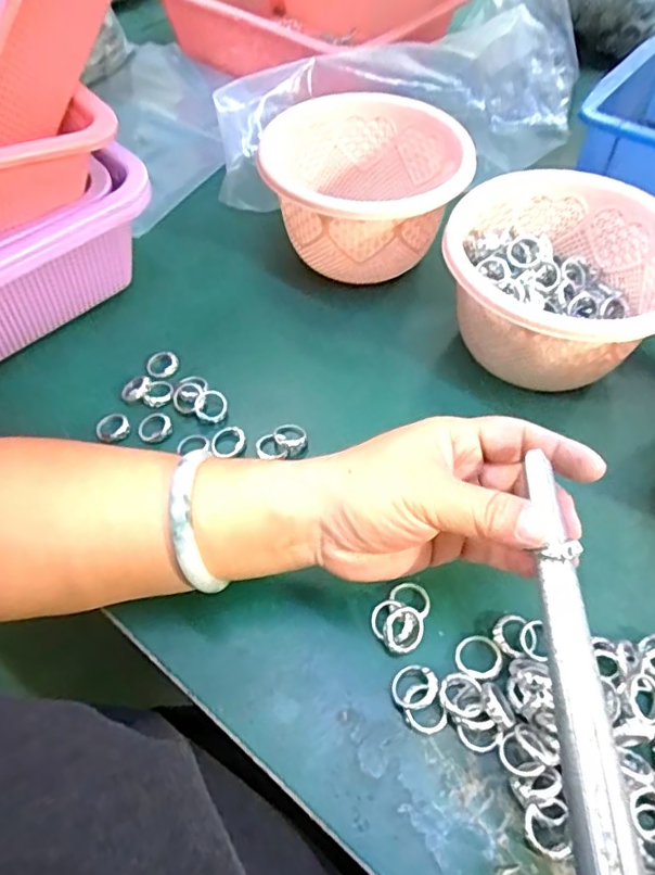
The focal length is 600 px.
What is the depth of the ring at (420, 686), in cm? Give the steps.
Opposite edges: (390, 687), (438, 687)
Physical size ~ 2.3 cm
Size in the image = 438 - 390 = 48 px
Depth = focal length * physical size / size in the image = 600 * 2.3 / 48 = 28.8 cm
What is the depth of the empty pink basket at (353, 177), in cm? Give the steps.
Opposite edges: (256, 164), (477, 164)
Physical size ~ 16.9 cm
Size in the image = 477 - 256 = 221 px
Depth = focal length * physical size / size in the image = 600 * 16.9 / 221 = 45.9 cm
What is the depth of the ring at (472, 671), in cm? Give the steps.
Opposite edges: (454, 657), (503, 657)
Physical size ~ 2.4 cm
Size in the image = 503 - 454 = 49 px
Depth = focal length * physical size / size in the image = 600 * 2.4 / 49 = 29.4 cm
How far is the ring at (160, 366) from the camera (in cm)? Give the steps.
Opposite edges: (145, 365), (179, 365)
Physical size ~ 2.3 cm
Size in the image = 179 - 145 = 34 px
Depth = focal length * physical size / size in the image = 600 * 2.3 / 34 = 40.6 cm
